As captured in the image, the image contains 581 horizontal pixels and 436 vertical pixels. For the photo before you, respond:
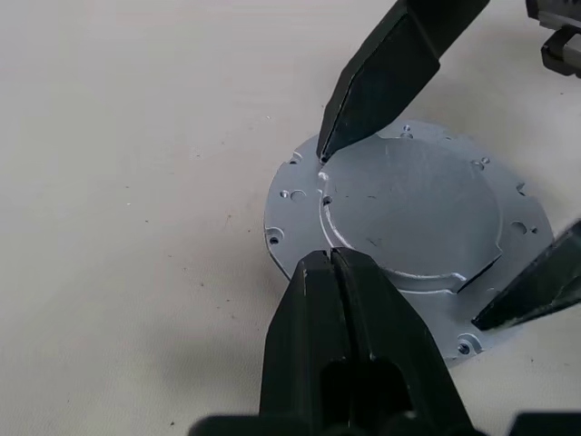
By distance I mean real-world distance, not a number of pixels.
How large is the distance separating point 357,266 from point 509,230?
0.065m

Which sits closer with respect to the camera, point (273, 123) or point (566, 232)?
point (566, 232)

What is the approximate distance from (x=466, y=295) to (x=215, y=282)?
0.272ft

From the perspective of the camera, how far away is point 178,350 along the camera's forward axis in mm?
118

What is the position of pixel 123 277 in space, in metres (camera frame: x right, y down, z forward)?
(-0.061, 0.021, 0.130)

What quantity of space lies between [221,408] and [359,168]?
0.292 feet

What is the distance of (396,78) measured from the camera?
0.119m

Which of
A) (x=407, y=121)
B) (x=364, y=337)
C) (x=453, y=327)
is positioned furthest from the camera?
(x=407, y=121)

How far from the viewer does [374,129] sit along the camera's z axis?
12.8cm

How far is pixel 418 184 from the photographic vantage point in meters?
0.120

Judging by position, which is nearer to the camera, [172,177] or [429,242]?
[429,242]

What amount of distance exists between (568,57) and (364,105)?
0.074 meters

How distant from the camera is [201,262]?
0.134 m

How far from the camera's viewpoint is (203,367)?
11.5 cm

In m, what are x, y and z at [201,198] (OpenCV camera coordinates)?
(-0.037, -0.009, 0.149)

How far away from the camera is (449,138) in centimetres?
13.6

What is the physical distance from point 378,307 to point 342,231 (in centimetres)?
4.7

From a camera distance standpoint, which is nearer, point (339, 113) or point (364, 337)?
point (364, 337)

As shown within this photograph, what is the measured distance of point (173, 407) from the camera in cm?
10.9

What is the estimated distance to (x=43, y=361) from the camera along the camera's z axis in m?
0.115

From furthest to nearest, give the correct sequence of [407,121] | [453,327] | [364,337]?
[407,121]
[453,327]
[364,337]

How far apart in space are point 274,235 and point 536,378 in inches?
3.88

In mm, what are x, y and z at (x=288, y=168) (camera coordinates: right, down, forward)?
(-1, -19, 132)
